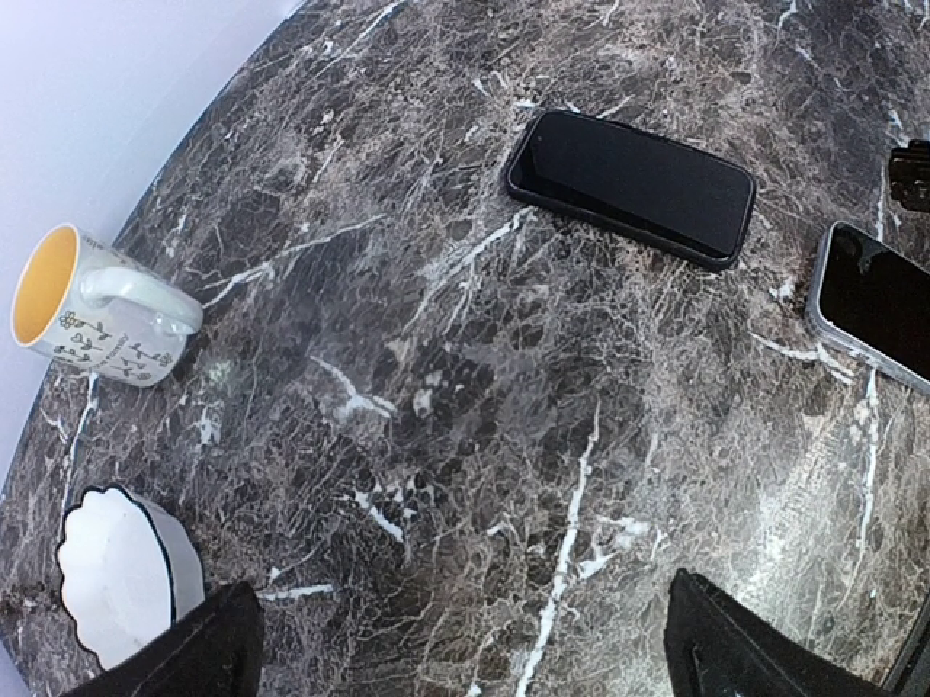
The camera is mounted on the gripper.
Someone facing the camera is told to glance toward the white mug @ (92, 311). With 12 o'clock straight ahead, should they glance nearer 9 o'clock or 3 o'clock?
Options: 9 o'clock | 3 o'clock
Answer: 3 o'clock
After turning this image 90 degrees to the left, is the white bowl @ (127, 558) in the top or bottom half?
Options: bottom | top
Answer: bottom
